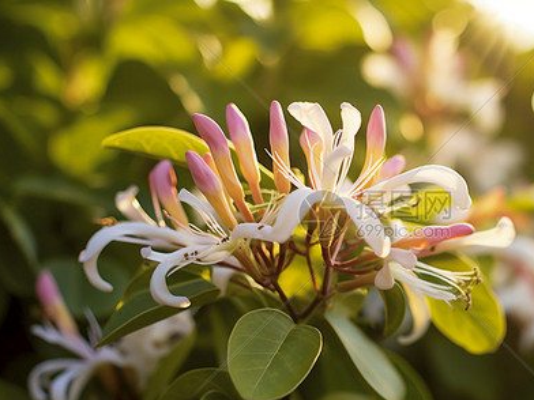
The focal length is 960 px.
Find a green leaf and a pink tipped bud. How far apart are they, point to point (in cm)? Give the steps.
Green leaf: at (154, 310), depth: about 19.5 cm
Pink tipped bud: at (222, 159), depth: about 19.1 cm
Difference in the image plane: about 3.4 cm
Depth difference = 19.5 - 19.1 = 0.4 cm
Straight-line distance = sqrt(difference in the image plane^2 + depth difference^2) = sqrt(3.4^2 + 0.4^2) = 3.4 cm
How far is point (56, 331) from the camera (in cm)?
24.2
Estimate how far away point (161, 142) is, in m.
0.209
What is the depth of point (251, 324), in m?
0.185
